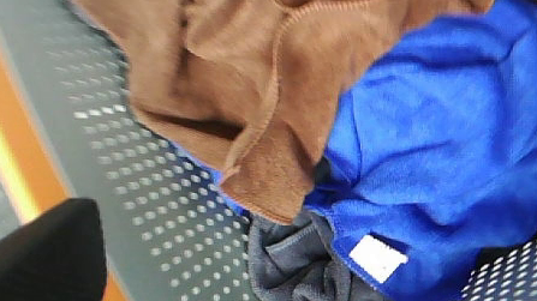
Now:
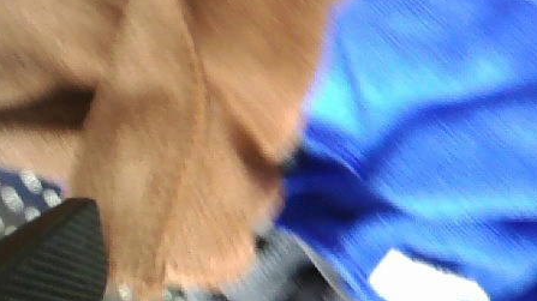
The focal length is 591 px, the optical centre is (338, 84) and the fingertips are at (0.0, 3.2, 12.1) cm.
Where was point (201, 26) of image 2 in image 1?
[287, 83]
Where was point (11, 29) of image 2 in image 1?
[204, 84]
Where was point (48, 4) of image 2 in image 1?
[224, 76]
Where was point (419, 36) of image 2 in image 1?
[389, 113]
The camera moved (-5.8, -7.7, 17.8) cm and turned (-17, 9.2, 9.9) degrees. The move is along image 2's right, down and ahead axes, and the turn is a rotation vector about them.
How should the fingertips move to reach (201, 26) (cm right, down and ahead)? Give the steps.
Same point in image 1: (287, 83)
Lens distortion: small
With the camera's turn undone = (287, 83) rotated by (17, -9.2, -9.9) degrees = (169, -81)
Parallax in y = -81 − 26 = -107 px
Pixels from centre = -81 − 84 = -165 px
Depth = (focal length × move down − pixels from centre × move ahead) ÷ parallax = (591 × (-7.7) − (-165) × 17.8) ÷ (-107) = (-4550.7 − (-2937)) ÷ (-107) = -1613.7 ÷ (-107) = 15.1 cm
Right of the camera = (x − centre x) × depth ÷ focal length = (201 − 338) × 15.1 ÷ 591 = -3.5 cm
Down from the camera = (y − centre y) × depth ÷ focal length = (26 − 84) × 15.1 ÷ 591 = -1.5 cm
Offset = (right, down, depth) − fingertips = (-3.5, -1.5, 15.1) − (0.0, 3.2, 12.1) = (-3.5, -4.7, 3.0) cm
Between the fingers? no
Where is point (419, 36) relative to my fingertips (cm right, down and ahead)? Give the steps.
Same point in image 1: (389, 113)
Lens distortion: small
With the camera's turn undone = (389, 113) rotated by (17, -9.2, -9.9) degrees = (283, -66)
Parallax in x = 283 − 419 = -136 px
Pixels from centre = 283 − 338 = -55 px
Depth = (focal length × move right − pixels from centre × move ahead) ÷ parallax = (591 × (-5.8) − (-55) × 17.8) ÷ (-136) = (-3427.8 − (-979)) ÷ (-136) = -2448.8 ÷ (-136) = 18.0 cm
Right of the camera = (x − centre x) × depth ÷ focal length = (419 − 338) × 18.0 ÷ 591 = 2.5 cm
Down from the camera = (y − centre y) × depth ÷ focal length = (36 − 84) × 18.0 ÷ 591 = -1.5 cm
Offset = (right, down, depth) − fingertips = (2.5, -1.5, 18.0) − (0.0, 3.2, 12.1) = (2.5, -4.7, 5.9) cm
Between the fingers? no
